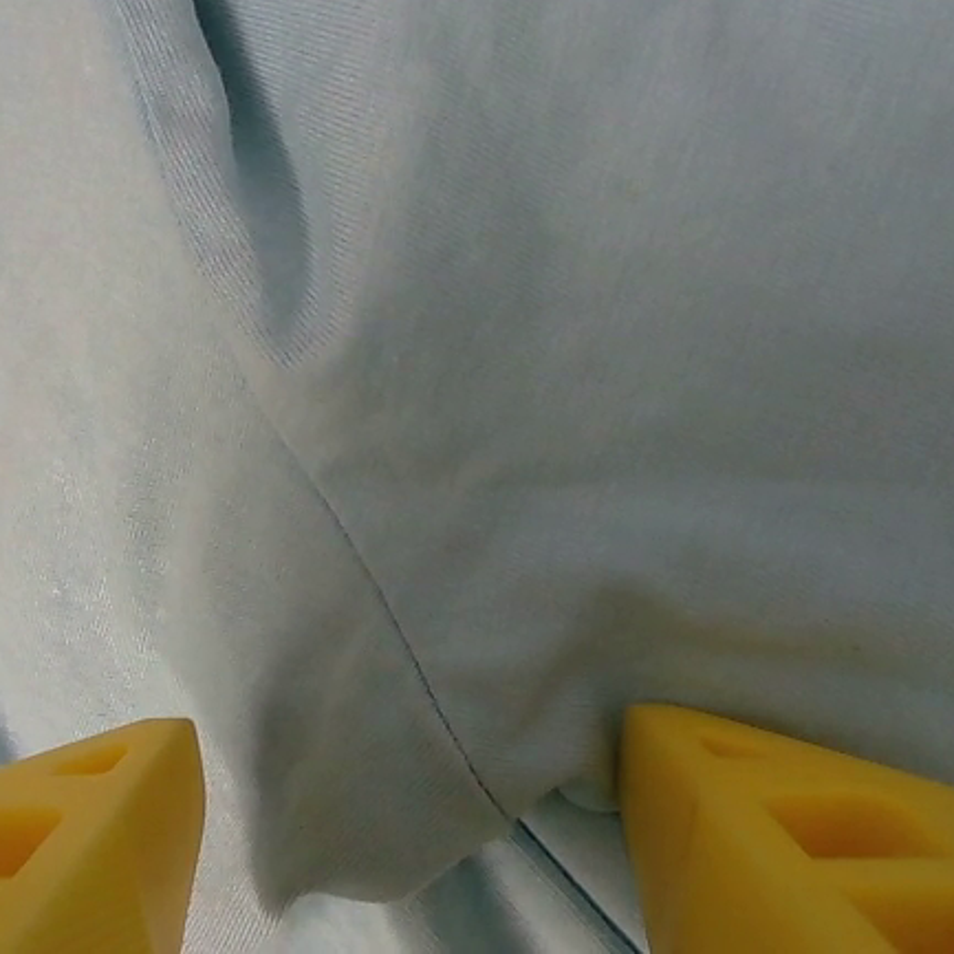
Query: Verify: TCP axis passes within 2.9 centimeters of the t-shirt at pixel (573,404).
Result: Nope.
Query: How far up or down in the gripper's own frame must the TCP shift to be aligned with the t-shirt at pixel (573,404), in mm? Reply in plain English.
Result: The gripper's vertical error to the t-shirt at pixel (573,404), expressed in its own frame, is 35 millimeters up.
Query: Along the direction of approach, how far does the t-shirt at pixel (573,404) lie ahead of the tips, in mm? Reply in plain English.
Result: Projected onto the approach axis, the distance from the fingertips to the t-shirt at pixel (573,404) comes to 14 millimeters.
